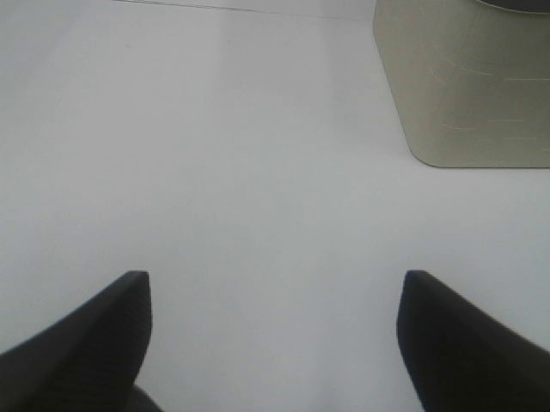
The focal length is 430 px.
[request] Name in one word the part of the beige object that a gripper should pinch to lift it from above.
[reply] Rim
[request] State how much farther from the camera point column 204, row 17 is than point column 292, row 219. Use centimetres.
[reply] 23.4 cm
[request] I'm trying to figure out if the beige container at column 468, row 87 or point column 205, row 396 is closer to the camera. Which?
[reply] point column 205, row 396
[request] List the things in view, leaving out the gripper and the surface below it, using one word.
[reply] Container
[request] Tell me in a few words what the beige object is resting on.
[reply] On a white table
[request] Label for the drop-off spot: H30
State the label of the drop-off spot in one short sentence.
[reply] The drop-off spot is labelled H30.
